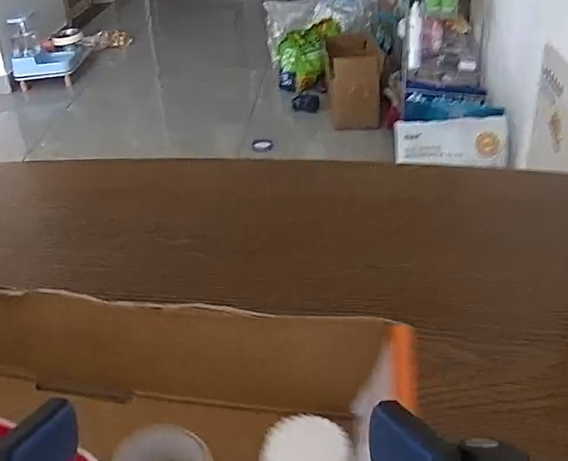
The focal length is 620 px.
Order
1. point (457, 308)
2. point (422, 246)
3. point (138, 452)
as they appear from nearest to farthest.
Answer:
point (138, 452), point (457, 308), point (422, 246)

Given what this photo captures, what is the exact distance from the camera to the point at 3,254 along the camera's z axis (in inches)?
16.77

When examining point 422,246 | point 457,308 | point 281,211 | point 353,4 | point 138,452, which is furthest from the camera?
point 353,4

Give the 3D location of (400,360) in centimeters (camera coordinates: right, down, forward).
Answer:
(4.7, 5.1, 24.1)

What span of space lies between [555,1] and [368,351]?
1232mm

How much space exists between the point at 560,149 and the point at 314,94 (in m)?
1.344

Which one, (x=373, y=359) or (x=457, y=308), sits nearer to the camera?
(x=373, y=359)

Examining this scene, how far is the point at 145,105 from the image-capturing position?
8.180 feet

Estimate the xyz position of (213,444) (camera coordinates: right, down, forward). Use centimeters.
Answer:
(-3.4, 10.5, 28.8)

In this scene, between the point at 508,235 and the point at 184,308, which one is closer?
the point at 184,308

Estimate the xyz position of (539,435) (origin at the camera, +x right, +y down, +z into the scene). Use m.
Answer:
(0.134, 0.104, 0.289)

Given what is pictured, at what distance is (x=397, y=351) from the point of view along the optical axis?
246 mm

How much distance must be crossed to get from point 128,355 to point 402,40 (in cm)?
184.3

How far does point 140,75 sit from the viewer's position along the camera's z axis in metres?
2.785

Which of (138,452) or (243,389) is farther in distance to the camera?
(243,389)

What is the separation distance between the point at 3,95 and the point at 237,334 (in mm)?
2846

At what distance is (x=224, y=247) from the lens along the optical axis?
423mm

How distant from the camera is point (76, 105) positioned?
2.540 metres

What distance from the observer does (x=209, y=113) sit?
2.391 m

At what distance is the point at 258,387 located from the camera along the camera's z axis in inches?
11.61

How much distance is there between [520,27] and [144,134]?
55.39 inches

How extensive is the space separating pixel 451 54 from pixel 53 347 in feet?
5.873

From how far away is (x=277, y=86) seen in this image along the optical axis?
2.573m
